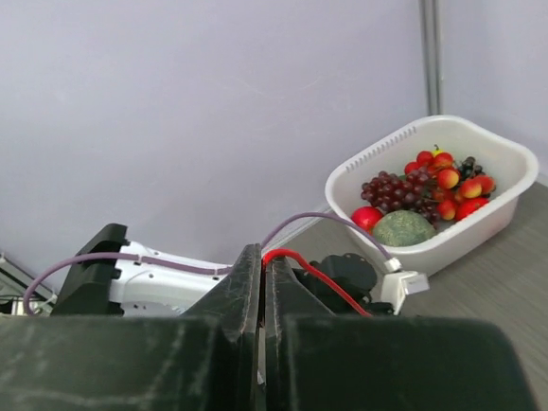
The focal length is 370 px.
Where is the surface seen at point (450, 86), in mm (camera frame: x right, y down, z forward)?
(429, -289, 904)

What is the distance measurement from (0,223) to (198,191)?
0.366 metres

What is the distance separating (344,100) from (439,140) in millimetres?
230

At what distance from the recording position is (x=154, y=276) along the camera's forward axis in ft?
1.411

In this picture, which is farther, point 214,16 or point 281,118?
point 281,118

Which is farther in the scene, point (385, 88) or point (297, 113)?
point (385, 88)

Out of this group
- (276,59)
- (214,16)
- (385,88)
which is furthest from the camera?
(385,88)

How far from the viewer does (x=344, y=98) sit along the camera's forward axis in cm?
84.8

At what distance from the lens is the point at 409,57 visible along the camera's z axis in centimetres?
86.7

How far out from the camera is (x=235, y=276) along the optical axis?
109mm

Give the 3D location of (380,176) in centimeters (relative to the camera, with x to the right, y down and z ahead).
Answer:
(22.4, -6.1, 78.6)

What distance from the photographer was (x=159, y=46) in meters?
0.624

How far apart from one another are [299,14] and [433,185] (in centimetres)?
42.1

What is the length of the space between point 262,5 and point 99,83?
12.42 inches

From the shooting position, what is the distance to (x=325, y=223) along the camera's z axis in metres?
0.924

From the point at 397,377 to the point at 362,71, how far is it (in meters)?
0.877

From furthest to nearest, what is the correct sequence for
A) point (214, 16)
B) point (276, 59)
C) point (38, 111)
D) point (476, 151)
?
point (476, 151), point (276, 59), point (214, 16), point (38, 111)

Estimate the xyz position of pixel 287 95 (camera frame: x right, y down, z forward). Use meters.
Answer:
(0.028, -0.231, 0.779)

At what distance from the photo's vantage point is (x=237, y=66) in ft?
2.301

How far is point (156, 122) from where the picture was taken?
68.9cm

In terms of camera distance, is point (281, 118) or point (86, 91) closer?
point (86, 91)

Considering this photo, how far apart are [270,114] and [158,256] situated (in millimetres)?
436

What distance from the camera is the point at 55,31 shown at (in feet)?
1.806
